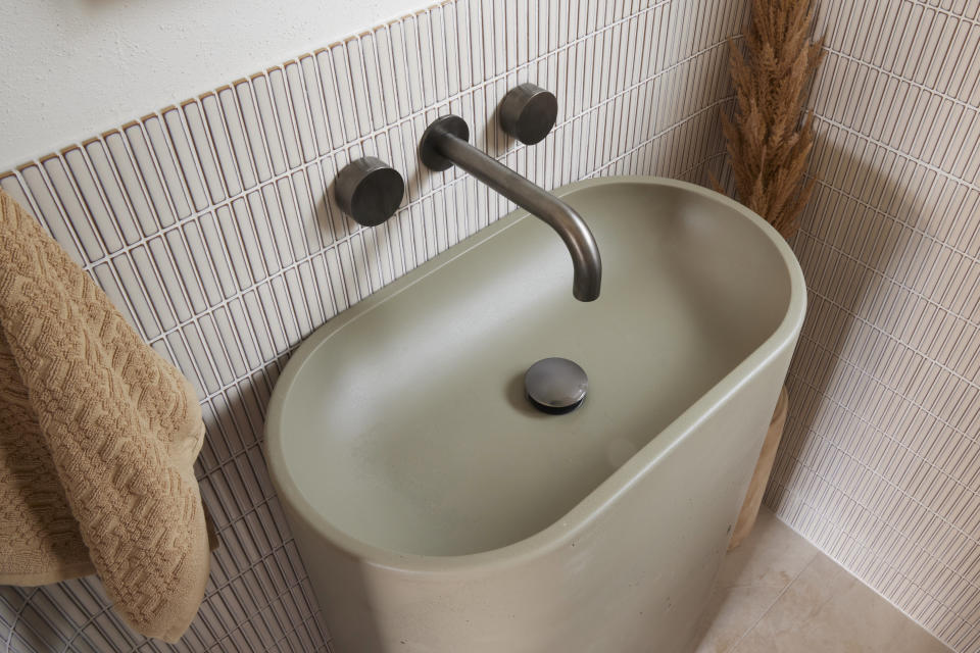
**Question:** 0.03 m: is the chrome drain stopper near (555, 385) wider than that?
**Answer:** Yes

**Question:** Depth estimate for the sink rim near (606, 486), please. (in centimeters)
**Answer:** Roughly 92.5 cm

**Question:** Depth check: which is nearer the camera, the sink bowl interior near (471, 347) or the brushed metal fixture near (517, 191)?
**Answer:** The brushed metal fixture

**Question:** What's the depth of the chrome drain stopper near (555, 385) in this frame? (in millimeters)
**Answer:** Roughly 1102 mm

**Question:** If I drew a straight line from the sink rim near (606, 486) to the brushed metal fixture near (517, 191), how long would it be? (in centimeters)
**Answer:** Roughly 25.9 cm

